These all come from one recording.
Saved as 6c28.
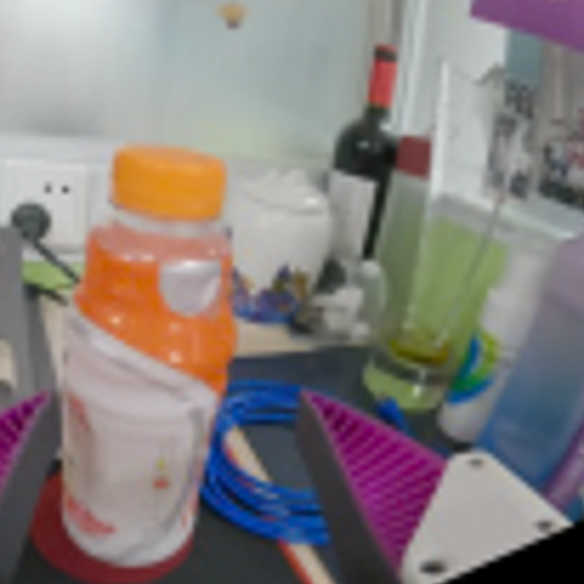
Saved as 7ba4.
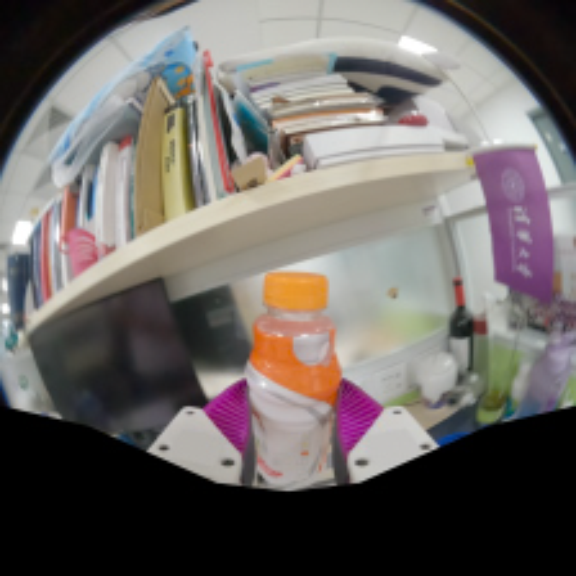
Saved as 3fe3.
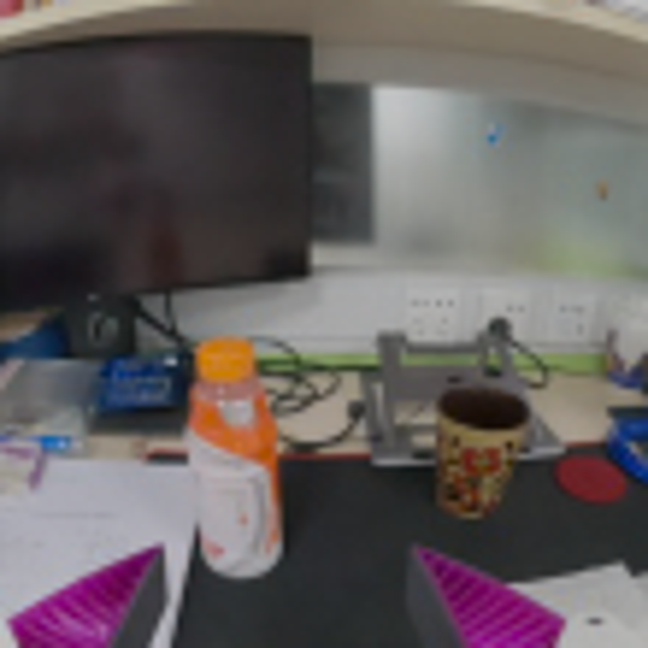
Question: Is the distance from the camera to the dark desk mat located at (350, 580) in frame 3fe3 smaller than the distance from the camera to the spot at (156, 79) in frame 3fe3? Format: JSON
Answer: {"value": true}

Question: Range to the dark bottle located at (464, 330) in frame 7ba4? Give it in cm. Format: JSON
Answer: {"value_cm": 38}

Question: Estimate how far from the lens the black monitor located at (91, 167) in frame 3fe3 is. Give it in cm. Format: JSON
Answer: {"value_cm": 53}

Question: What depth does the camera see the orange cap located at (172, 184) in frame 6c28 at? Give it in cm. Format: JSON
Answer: {"value_cm": 14}

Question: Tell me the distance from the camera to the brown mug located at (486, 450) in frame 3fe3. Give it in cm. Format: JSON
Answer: {"value_cm": 41}

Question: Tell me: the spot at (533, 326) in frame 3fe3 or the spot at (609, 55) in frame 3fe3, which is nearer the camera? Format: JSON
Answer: {"value": "spot at (609, 55) in frame 3fe3"}

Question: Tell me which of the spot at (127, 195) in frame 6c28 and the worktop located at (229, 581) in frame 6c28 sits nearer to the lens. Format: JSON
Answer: {"value": "spot at (127, 195) in frame 6c28"}

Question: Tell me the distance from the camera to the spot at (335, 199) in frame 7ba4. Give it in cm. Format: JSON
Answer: {"value_cm": 24}

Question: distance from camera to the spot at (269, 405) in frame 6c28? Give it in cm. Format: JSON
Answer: {"value_cm": 36}

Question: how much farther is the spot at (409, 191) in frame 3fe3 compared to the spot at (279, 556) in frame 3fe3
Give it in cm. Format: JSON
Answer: {"value_cm": 30}

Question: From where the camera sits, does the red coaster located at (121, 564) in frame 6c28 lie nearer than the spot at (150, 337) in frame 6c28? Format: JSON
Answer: {"value": false}

